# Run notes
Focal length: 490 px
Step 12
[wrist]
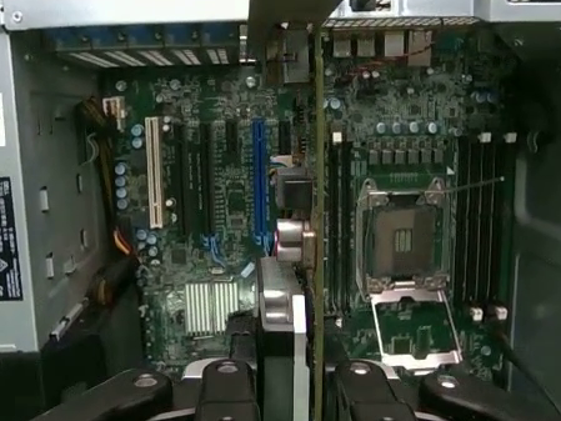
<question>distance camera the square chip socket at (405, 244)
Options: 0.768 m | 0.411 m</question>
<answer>0.411 m</answer>
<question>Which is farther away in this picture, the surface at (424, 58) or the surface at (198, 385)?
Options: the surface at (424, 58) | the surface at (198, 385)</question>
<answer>the surface at (424, 58)</answer>
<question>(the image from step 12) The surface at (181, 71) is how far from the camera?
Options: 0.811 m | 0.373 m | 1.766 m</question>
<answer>0.373 m</answer>
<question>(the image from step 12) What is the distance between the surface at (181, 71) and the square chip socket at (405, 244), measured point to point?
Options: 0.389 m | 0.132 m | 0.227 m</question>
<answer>0.227 m</answer>
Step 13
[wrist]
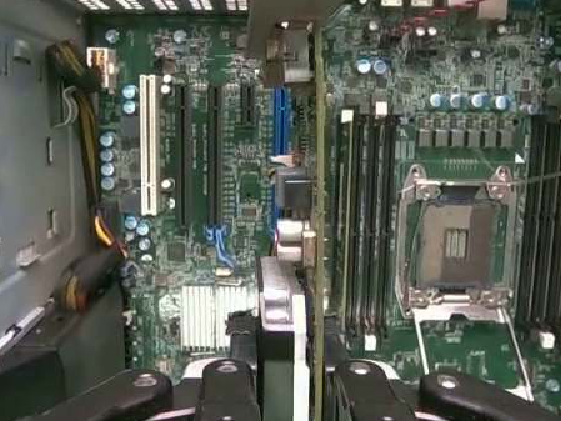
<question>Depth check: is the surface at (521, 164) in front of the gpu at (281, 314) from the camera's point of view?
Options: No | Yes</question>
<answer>No</answer>
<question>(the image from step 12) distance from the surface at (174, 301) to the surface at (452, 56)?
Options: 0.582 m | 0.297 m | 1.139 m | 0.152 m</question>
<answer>0.297 m</answer>
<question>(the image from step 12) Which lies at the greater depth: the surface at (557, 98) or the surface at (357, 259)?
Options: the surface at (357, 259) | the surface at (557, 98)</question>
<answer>the surface at (357, 259)</answer>
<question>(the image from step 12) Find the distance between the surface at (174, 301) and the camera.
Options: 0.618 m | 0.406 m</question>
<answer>0.406 m</answer>
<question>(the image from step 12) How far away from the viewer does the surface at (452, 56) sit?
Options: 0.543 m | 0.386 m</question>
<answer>0.386 m</answer>
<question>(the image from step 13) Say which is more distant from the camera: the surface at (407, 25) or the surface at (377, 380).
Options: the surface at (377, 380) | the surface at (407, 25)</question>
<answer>the surface at (407, 25)</answer>
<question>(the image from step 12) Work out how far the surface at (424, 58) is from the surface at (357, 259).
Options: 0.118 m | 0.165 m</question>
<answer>0.165 m</answer>
